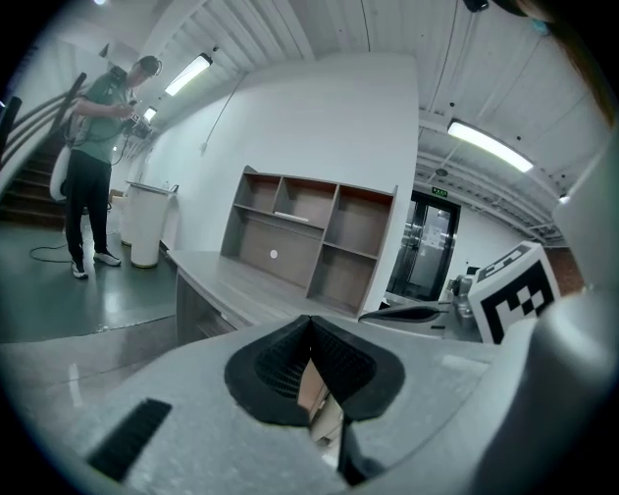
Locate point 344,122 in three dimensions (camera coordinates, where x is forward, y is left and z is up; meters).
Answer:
(0.757, -0.225, 0.799)

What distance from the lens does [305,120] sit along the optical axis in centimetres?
84.5

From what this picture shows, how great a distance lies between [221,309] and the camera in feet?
1.592

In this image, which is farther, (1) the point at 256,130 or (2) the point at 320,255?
(1) the point at 256,130

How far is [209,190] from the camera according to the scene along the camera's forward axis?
1.136 m

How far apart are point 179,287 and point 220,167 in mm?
1057

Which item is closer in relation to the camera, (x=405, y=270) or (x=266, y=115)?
(x=266, y=115)

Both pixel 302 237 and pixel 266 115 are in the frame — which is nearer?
pixel 302 237

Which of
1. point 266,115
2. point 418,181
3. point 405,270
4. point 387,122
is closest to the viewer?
point 387,122

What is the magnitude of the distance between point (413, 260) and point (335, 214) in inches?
124.24

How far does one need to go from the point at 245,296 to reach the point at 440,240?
3932mm

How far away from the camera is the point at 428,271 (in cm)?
281.3

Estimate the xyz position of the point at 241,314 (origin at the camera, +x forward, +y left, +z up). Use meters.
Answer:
(0.402, 0.203, -0.201)

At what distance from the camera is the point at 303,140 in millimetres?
845

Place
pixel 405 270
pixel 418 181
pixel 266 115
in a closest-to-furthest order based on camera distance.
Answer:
pixel 266 115, pixel 418 181, pixel 405 270

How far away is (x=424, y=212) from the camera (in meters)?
2.857

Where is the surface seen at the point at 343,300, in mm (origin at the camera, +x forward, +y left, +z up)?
(736, -178, -276)

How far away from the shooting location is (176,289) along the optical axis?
0.615 meters

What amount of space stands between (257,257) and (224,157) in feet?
3.254

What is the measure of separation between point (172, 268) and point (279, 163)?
120.0 cm

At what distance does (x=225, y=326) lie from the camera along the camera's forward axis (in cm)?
80.3

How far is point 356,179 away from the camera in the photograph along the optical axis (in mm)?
738

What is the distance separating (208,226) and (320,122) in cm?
118.9
